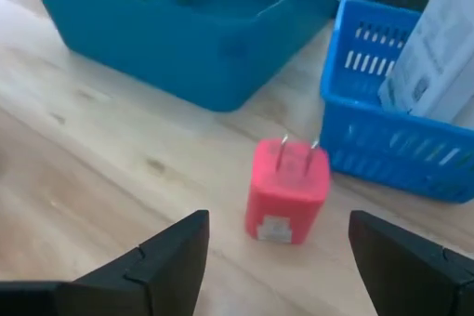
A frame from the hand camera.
[request] Is the small red plug adapter at pixel <289, 189> at a distance of less than 10mm from the tips of the gripper fingers? (yes/no)
[reply] no
